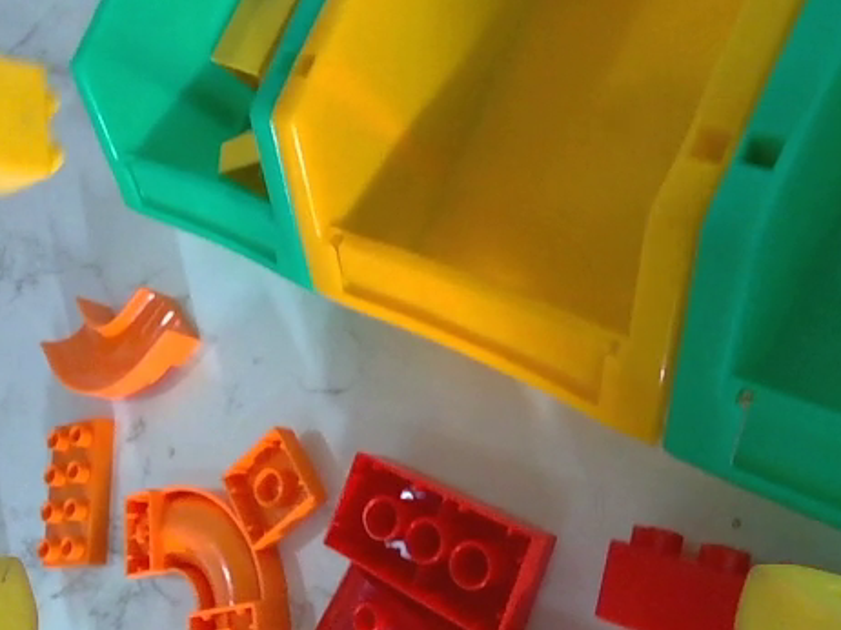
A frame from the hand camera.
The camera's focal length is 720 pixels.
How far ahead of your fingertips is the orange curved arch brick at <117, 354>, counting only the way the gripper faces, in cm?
21.2 cm forward.
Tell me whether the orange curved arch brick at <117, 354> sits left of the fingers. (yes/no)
Yes
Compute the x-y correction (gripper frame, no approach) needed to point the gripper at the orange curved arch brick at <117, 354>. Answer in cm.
12.0 cm left, 7.3 cm down.
